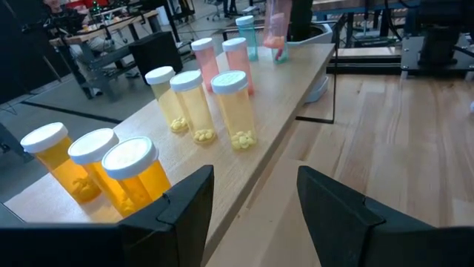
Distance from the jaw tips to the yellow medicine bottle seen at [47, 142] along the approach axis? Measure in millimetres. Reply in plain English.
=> The fingertips would draw level with the yellow medicine bottle seen at [47, 142] after a forward move of 49 mm.
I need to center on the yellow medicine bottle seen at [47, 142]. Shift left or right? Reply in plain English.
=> To bring the tool in line with the yellow medicine bottle seen at [47, 142], nudge it left.
